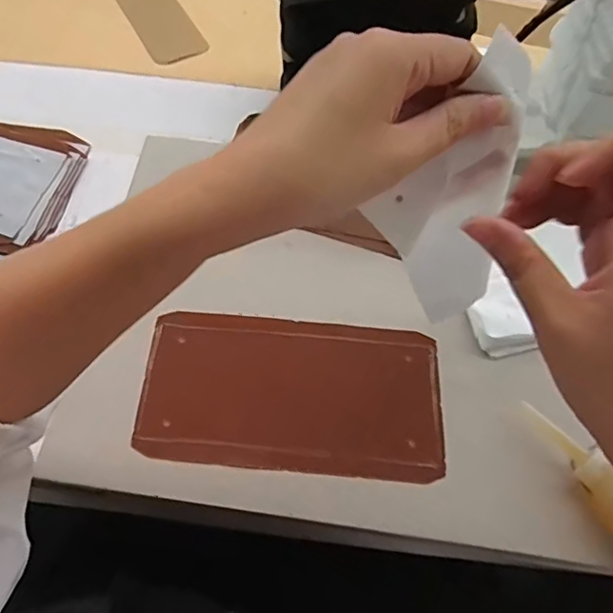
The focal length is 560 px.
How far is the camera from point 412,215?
0.904 ft

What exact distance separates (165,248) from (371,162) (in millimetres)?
91

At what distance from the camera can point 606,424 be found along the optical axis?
246 millimetres

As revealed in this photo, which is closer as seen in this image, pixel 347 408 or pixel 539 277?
pixel 539 277

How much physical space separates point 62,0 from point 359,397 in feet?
2.03

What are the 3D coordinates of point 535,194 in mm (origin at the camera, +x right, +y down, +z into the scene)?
(108, -54, 268)

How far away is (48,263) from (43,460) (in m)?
0.27

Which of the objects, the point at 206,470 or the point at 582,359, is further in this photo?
the point at 206,470

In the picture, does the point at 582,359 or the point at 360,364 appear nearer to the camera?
the point at 582,359

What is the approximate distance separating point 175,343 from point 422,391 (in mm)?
219

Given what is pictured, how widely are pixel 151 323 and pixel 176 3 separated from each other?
0.45 m

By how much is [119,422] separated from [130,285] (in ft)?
0.87

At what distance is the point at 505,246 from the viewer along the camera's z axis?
0.806 ft

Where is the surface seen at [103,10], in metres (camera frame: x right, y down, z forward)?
(-0.262, -0.381, 0.672)

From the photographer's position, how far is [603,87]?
0.53m

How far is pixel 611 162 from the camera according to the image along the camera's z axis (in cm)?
23.3

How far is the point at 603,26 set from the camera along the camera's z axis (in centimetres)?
50.2

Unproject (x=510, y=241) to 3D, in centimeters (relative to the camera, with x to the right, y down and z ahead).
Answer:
(8.7, -2.9, 24.4)

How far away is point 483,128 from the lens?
0.819 ft

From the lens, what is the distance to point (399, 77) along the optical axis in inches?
8.49

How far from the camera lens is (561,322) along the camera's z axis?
0.24 metres
